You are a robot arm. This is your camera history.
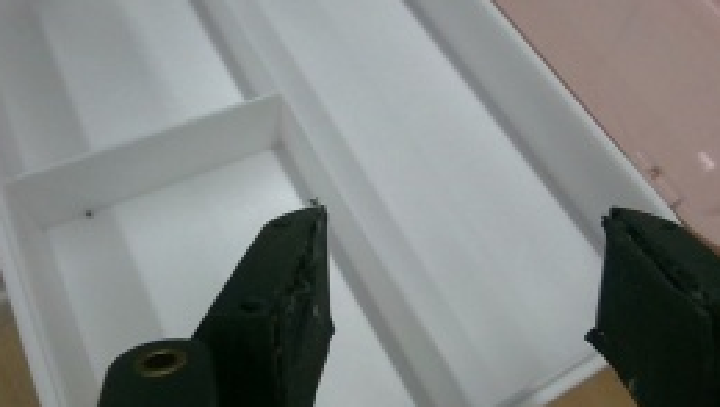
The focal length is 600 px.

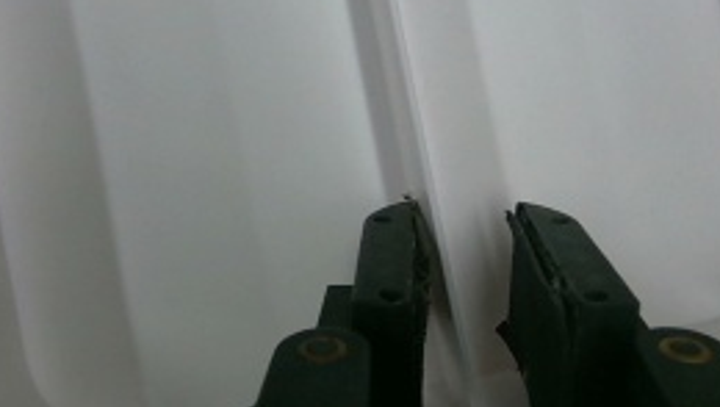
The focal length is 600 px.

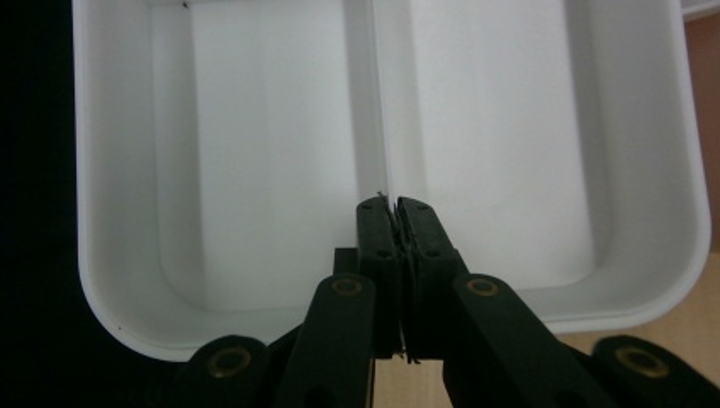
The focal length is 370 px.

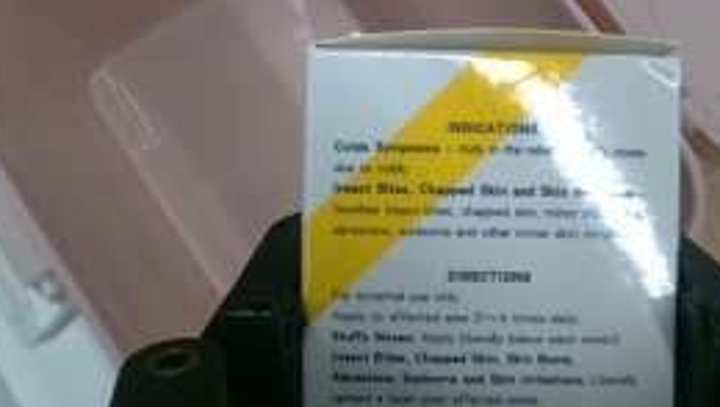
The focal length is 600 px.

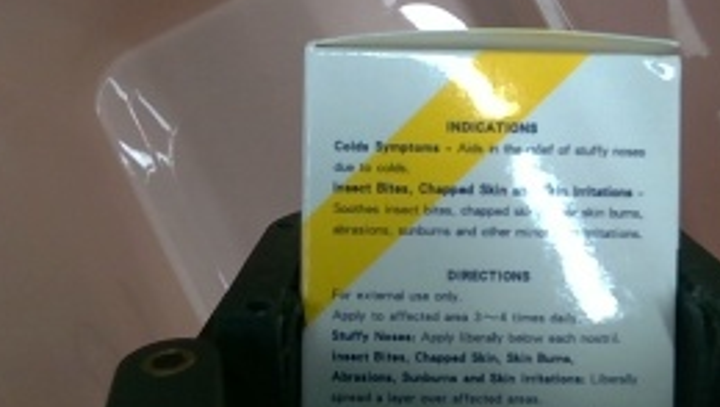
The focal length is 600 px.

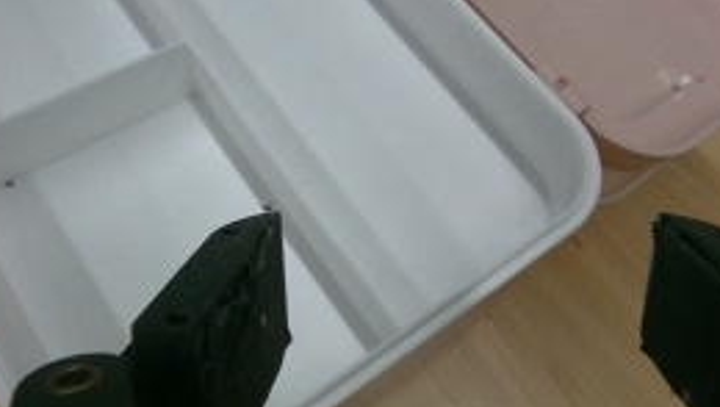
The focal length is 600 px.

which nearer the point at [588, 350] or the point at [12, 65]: The point at [12, 65].
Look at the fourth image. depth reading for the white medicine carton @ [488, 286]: 3 inches.
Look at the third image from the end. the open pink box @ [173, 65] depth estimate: 12 inches.
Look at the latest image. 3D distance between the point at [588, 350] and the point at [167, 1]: 9 inches.
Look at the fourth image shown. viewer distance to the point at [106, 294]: 7 inches.
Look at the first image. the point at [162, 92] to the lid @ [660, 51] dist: 8 inches.
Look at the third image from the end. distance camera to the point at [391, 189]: 3 inches.
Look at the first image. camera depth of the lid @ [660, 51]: 10 inches.
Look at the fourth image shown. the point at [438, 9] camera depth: 11 inches.
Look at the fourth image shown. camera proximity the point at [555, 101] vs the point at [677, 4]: The point at [555, 101].
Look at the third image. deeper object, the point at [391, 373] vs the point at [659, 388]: The point at [391, 373].
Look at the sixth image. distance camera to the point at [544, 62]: 9 inches.
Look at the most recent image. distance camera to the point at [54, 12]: 9 inches.
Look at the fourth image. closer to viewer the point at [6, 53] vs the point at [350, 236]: The point at [350, 236].
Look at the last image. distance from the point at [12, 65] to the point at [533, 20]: 8 inches.
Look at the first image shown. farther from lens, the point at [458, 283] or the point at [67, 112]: The point at [67, 112].
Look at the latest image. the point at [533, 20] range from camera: 9 inches.
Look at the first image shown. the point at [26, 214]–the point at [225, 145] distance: 2 inches.
